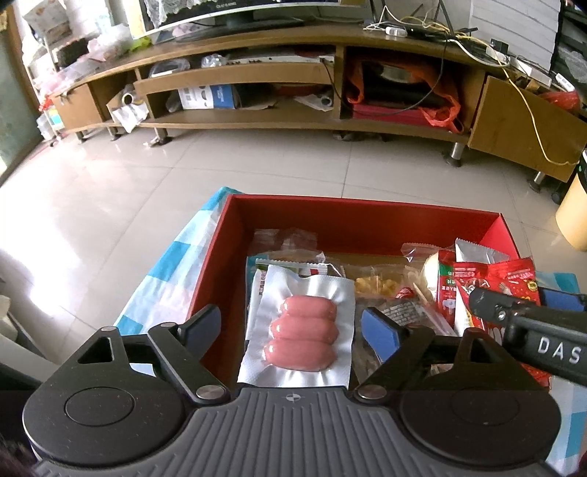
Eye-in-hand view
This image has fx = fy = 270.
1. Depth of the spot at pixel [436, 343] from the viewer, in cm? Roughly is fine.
Approximately 9cm.
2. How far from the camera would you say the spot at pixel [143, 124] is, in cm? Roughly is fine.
Estimated at 88cm.
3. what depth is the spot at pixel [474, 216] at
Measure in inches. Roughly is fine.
Roughly 9in from the viewpoint.
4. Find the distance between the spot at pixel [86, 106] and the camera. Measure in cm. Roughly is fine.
Around 89cm.
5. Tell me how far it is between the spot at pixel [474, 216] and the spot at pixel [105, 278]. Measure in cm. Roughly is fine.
It comes to 79cm.
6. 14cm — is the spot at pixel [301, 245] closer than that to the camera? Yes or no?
no
